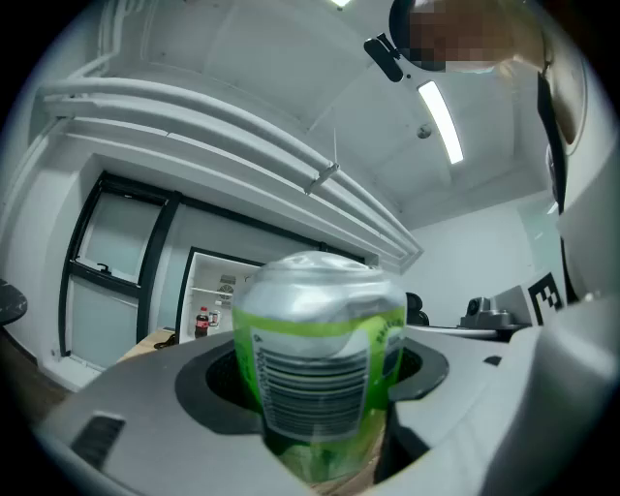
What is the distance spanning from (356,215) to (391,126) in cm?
152.1

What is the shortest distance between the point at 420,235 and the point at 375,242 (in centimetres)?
121.7

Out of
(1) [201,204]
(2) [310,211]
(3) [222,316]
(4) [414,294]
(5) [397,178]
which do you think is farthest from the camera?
(5) [397,178]

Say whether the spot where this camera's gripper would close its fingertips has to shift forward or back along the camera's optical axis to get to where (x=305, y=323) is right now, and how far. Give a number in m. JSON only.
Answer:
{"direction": "back", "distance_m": 0.060}

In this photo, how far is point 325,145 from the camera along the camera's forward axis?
6.305 ft

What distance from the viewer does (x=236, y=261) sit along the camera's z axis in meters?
0.637

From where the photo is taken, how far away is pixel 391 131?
5.338ft

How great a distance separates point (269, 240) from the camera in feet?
5.027

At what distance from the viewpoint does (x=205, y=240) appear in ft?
3.747

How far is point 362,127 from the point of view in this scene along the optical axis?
1.658m

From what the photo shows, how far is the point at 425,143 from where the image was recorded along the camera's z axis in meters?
1.649

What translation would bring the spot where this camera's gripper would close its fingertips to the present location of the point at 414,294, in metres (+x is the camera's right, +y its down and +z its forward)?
(0.799, 0.299, 0.876)

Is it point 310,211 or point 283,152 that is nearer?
point 283,152

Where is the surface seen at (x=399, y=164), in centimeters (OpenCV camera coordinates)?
(154.3, -149.7, 212.2)

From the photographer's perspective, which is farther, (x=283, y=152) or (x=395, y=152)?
(x=395, y=152)

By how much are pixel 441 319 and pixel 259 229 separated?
2.909m

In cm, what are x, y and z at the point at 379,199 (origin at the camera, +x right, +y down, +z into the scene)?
(125.2, -93.2, 248.3)

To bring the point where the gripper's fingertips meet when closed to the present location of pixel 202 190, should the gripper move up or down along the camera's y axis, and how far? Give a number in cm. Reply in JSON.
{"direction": "up", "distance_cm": 53.7}

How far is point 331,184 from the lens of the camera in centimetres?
127.3

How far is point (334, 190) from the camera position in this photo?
128.2cm

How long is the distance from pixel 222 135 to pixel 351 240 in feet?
5.599

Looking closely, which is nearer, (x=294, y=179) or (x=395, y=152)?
(x=294, y=179)

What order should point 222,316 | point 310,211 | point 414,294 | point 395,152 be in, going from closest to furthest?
point 222,316 → point 414,294 → point 310,211 → point 395,152

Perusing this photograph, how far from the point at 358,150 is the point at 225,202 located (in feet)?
6.902

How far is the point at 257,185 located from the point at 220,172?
1.109ft

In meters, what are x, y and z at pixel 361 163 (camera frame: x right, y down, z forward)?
(0.864, -1.486, 2.229)

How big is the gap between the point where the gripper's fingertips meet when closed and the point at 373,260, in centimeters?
230.1
